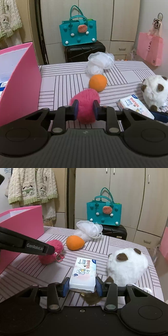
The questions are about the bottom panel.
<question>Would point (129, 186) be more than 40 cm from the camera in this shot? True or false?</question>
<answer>True.</answer>
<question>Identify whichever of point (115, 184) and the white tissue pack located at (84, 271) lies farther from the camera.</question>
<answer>Point (115, 184).</answer>
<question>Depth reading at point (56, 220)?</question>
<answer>124.4 cm.</answer>
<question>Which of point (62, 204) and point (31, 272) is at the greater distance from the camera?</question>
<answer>Point (62, 204).</answer>
